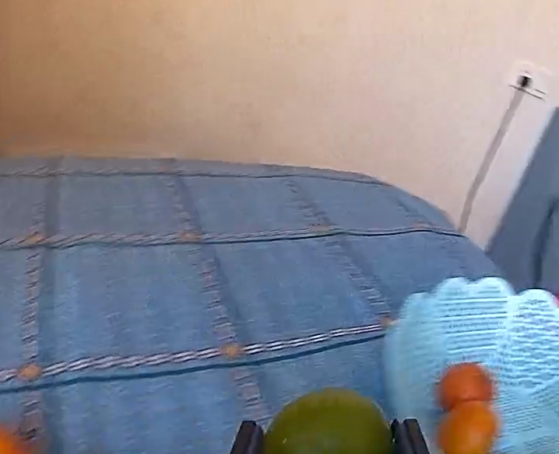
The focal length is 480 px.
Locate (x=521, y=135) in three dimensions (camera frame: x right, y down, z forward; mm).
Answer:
(770, -326, 1404)

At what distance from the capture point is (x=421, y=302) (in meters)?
0.303

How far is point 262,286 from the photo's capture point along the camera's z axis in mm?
358

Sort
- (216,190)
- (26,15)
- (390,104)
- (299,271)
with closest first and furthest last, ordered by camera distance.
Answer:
(299,271)
(216,190)
(26,15)
(390,104)

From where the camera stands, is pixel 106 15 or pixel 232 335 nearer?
pixel 232 335

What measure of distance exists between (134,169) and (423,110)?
3.223 feet

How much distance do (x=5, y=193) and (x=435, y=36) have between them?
110.3 centimetres

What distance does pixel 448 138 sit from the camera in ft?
4.388

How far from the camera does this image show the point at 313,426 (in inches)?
4.13

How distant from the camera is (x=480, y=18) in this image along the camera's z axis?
114.7 centimetres

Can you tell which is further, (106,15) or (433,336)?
(106,15)

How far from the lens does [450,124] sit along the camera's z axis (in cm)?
130.8

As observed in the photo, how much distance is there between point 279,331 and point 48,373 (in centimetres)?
15.6

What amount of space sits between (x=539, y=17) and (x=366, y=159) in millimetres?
704

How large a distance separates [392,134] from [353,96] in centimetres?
17.1

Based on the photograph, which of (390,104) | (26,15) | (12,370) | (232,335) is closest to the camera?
(12,370)

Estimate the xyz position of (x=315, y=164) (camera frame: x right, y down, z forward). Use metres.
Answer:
(0.093, -0.166, 1.254)

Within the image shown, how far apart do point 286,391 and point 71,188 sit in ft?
0.925

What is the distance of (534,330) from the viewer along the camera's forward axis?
0.329 m

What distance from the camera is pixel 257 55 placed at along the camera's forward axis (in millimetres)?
1056

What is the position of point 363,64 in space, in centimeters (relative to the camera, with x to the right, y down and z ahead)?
(20.0, -41.3, 114.4)

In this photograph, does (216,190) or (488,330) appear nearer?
(488,330)

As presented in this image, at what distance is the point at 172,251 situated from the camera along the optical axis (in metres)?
0.369
